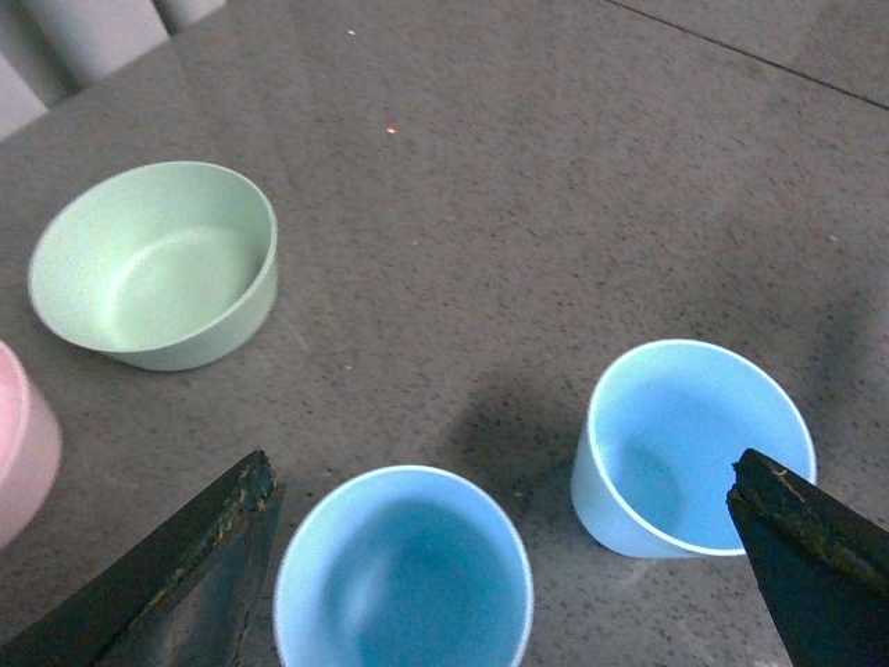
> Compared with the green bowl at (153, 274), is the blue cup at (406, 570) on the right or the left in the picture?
right
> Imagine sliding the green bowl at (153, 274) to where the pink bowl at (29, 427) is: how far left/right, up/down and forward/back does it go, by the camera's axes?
left by 1 cm, then down by 7 cm, then back by 8 cm
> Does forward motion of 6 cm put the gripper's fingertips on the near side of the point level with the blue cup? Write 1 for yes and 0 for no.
1
